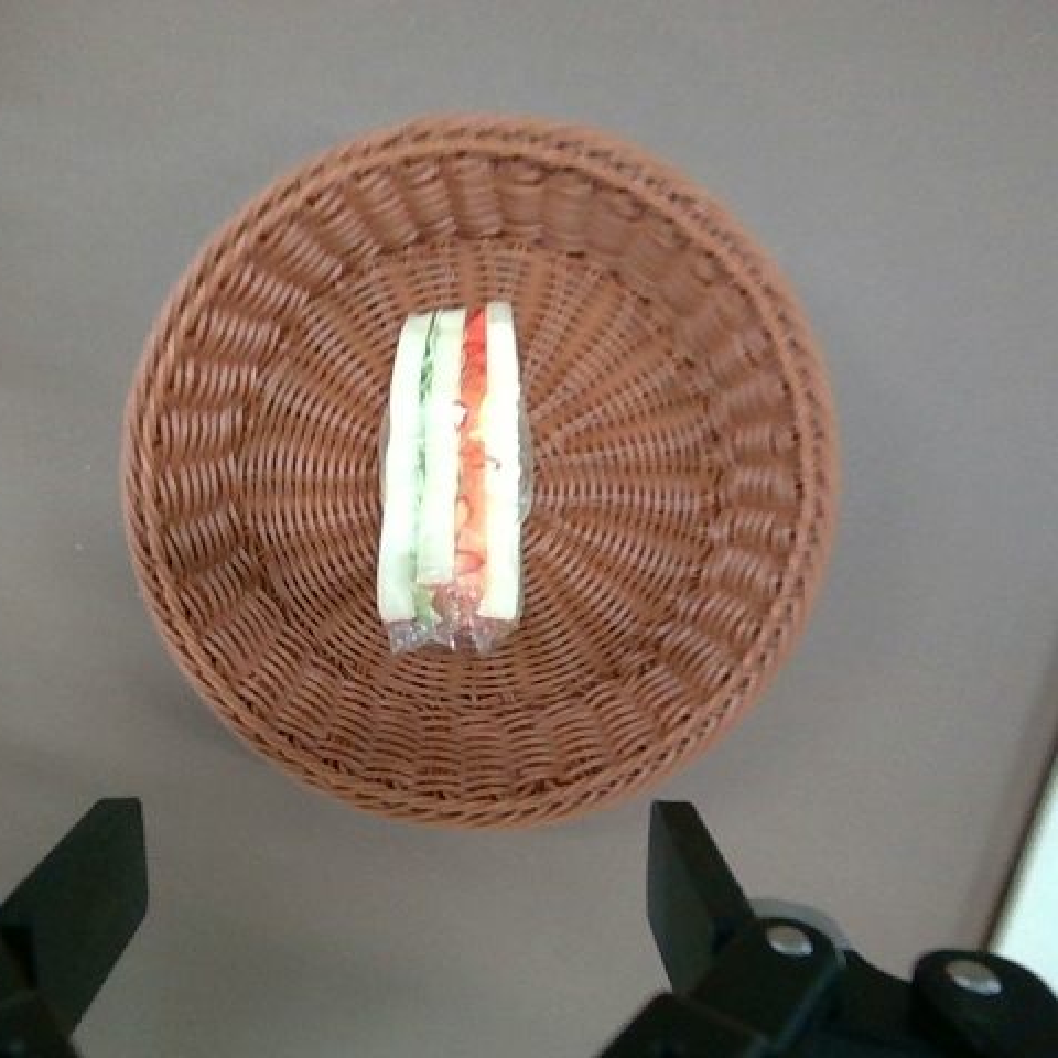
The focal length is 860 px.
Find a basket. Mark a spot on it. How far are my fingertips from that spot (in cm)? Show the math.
Where the fingertips would meet: pixel (403, 814), depth ≈ 16.3 cm
Basket: pixel (261, 552), depth ≈ 39.7 cm
Ahead = object depth - fingertip depth = 39.7 - 16.3 = 23.4 cm
Right of the fingertips ≈ -8.3 cm
Down from the fingertips ≈ -4.7 cm
Distance = √(ahead² + right² + down²) = √(23.4² + (-8.3)² + (-4.7)²) = 25.3 cm
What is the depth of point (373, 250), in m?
0.373
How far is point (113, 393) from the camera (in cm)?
39.9
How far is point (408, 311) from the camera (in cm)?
38.0
